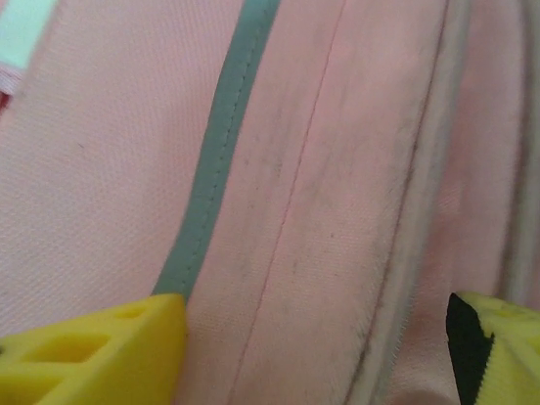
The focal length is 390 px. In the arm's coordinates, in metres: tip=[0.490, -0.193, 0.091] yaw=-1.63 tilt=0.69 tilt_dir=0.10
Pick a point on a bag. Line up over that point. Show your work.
Bag: at (292, 96)
Spot straight below the gripper: (311, 313)
Gap right in the picture ≈ -0.004 m
Gap up in the picture ≈ 0.057 m
Picture right, in the arm's axes = (cos(yaw), sin(yaw)) = (cos(-1.63), sin(-1.63)) = (-0.059, -0.998)
Picture up, in the arm's axes = (-sin(yaw), cos(yaw)) = (0.998, -0.059)
Move = gap right · picture right + gap up · picture up = -0.004 · (-0.059, -0.998) + 0.057 · (0.998, -0.059) = (0.057, 0.001) m
Goal = tip + move = (0.490, -0.193) + (0.057, 0.001) = (0.547, -0.192) m
Length of the move = √(0.057² + 0.001²) = 0.057 m
Lined up already (within 0.02 m)? 0.057 ≥ 0.02, so no
